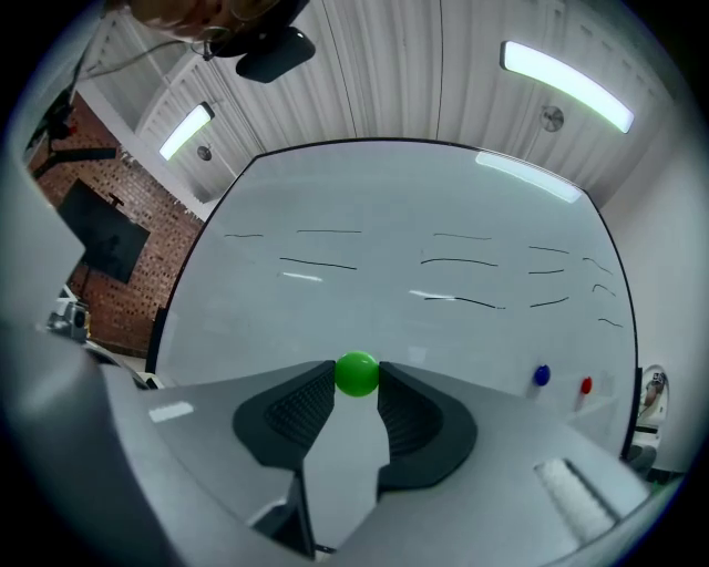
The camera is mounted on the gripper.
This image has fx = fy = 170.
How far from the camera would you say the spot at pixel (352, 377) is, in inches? Depth: 3.8 in.
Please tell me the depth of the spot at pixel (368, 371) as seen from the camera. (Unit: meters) Looks like 0.097 m.
